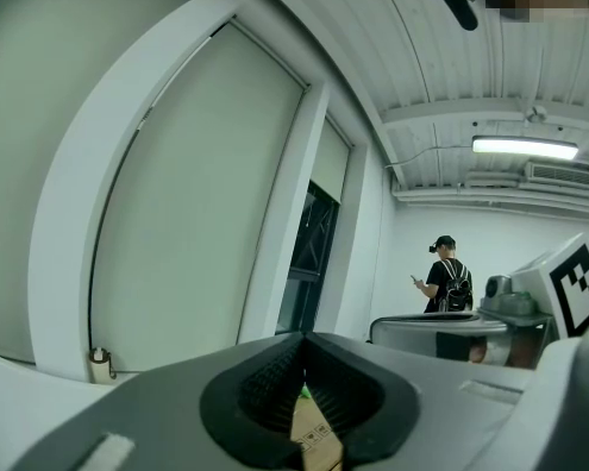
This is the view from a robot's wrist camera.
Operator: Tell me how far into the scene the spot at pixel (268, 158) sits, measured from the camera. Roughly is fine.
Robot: About 1.12 m
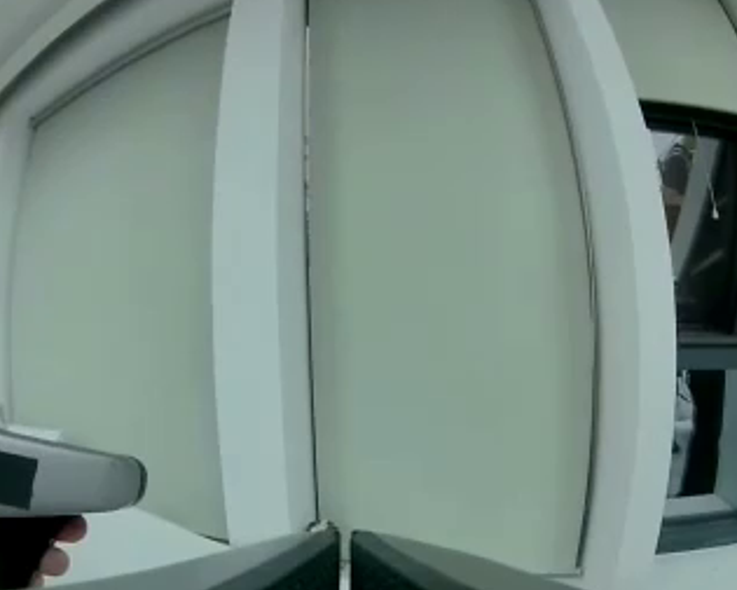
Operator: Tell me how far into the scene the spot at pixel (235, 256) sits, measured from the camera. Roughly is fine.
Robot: About 0.93 m
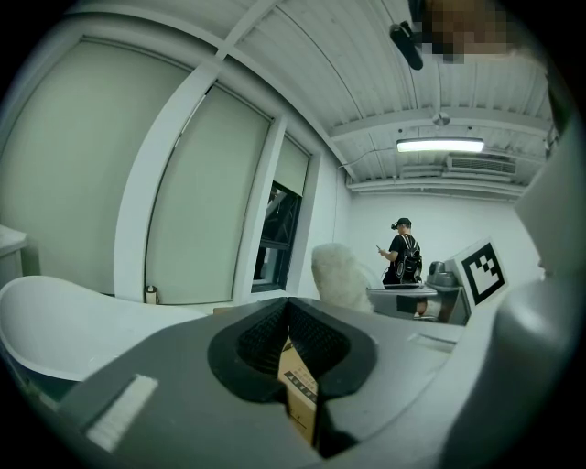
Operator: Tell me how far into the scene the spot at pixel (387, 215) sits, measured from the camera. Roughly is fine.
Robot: About 2.59 m
